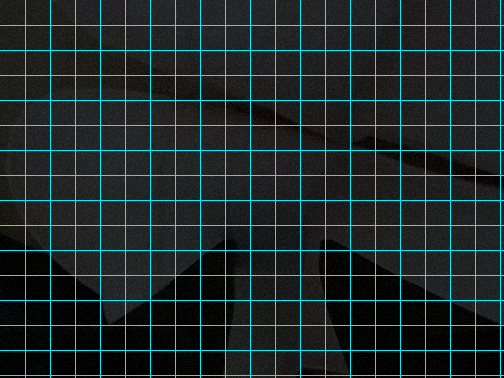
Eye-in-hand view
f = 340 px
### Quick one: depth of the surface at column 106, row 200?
14.4 cm

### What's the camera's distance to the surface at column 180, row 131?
12.8 cm

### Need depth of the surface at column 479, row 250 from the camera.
12.1 cm

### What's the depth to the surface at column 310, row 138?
12.2 cm

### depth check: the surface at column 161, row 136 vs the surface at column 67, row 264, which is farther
the surface at column 67, row 264

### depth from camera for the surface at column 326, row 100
11.7 cm

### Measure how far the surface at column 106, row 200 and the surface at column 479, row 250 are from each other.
14.5 cm

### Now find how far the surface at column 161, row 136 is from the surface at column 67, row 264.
8.3 cm

